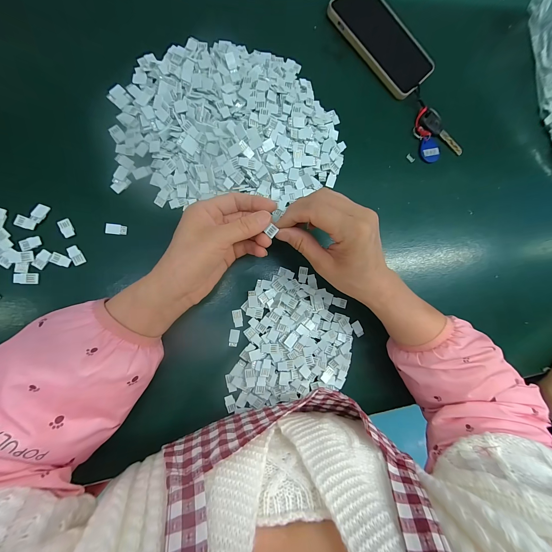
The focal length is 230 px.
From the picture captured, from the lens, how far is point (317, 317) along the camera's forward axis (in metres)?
0.300

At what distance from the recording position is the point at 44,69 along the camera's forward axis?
2.765 feet

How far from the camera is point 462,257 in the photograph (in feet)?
1.135

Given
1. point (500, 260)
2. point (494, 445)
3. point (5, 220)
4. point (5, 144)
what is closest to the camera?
point (494, 445)

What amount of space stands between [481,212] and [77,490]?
57.7cm

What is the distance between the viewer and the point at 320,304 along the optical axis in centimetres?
29.9

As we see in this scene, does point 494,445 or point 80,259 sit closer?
point 494,445

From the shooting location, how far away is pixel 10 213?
257mm

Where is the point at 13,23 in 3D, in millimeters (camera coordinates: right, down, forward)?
(-837, -806, 748)

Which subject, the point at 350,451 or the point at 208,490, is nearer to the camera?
the point at 208,490

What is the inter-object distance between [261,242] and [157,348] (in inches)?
5.75

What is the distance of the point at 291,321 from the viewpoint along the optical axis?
11.53 inches

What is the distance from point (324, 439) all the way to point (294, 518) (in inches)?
2.47

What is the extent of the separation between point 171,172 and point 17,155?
3.067 feet

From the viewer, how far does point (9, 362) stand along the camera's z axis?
0.176 m

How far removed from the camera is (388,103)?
1.133 ft

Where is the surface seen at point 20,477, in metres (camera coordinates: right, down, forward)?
(-0.186, 0.147, 0.171)

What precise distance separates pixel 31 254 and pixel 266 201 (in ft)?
0.855

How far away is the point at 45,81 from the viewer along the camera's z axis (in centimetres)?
85.5

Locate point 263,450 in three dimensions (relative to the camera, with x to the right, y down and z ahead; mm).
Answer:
(-11, 154, 207)

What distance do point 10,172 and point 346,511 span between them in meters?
1.201

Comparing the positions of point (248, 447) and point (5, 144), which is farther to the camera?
point (5, 144)

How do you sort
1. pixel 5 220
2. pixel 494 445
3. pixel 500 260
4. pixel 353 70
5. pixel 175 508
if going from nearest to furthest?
pixel 175 508 < pixel 494 445 < pixel 5 220 < pixel 353 70 < pixel 500 260
